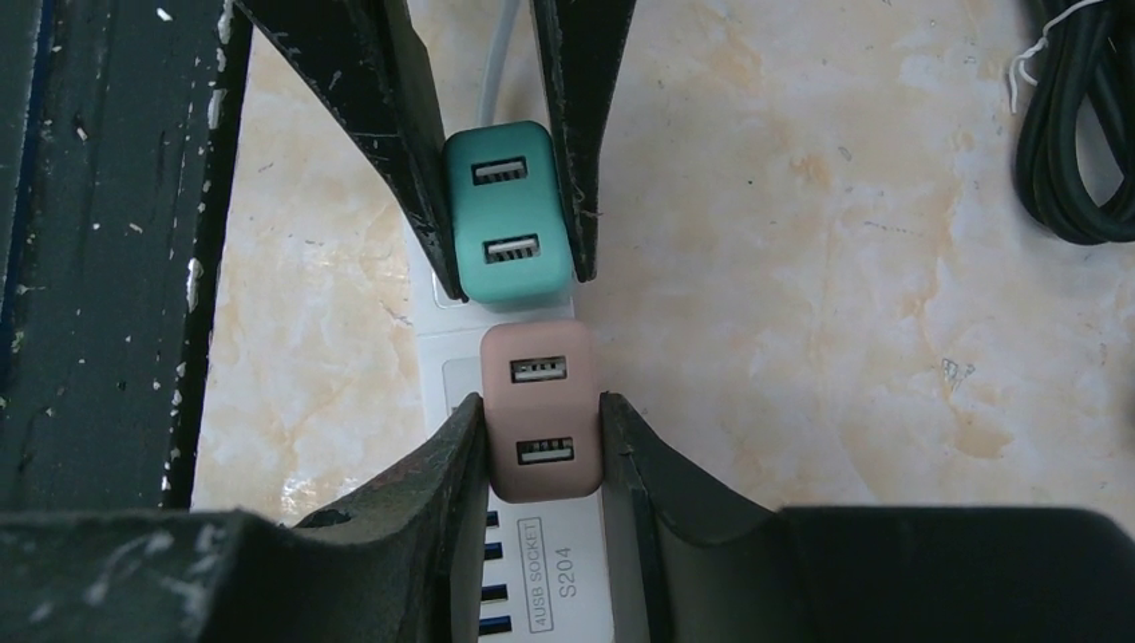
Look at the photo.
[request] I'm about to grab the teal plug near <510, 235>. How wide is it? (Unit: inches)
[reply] 0.9in
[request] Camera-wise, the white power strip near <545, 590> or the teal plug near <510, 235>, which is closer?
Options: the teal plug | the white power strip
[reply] the teal plug
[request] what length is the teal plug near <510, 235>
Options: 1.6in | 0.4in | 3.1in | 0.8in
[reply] 1.6in
